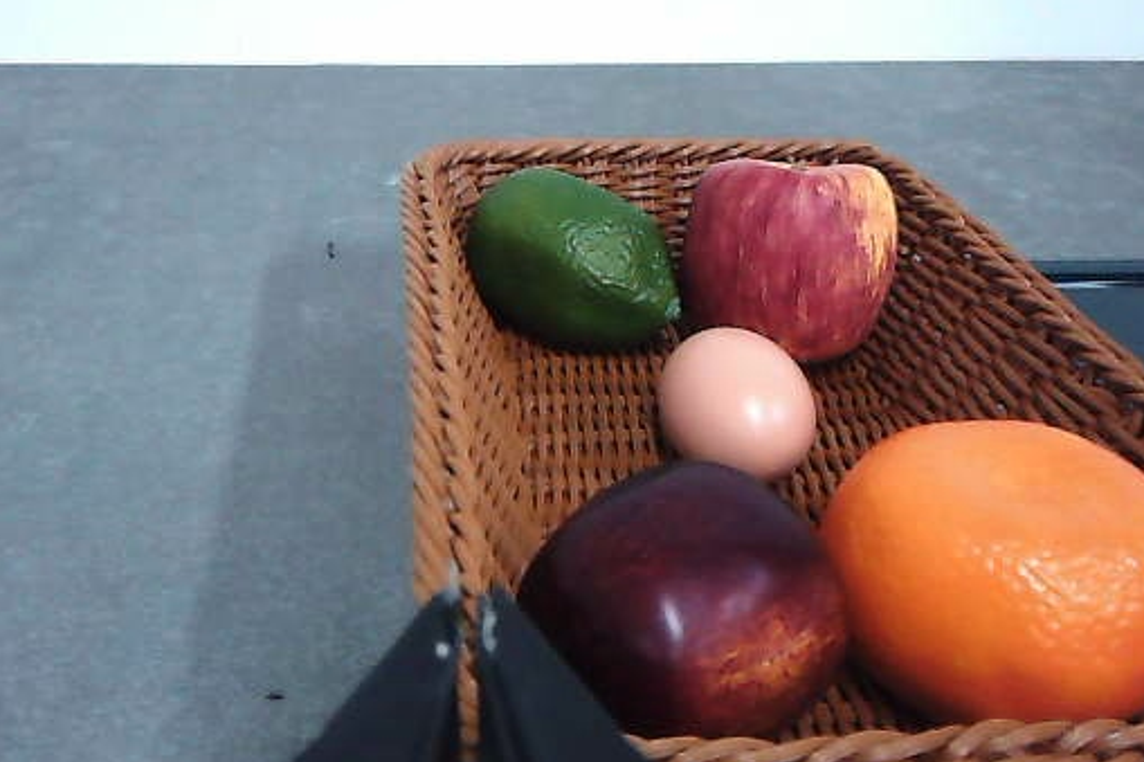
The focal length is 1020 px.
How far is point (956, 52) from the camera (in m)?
0.736
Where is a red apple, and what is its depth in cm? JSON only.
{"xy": [790, 252], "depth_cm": 32.9}
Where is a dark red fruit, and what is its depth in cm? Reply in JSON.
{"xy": [693, 599], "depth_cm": 19.6}
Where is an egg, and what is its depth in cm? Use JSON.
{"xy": [738, 403], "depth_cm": 28.7}
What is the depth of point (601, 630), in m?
0.200
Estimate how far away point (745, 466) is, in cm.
28.4
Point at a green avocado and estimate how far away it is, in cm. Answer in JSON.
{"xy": [576, 257], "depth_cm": 34.5}
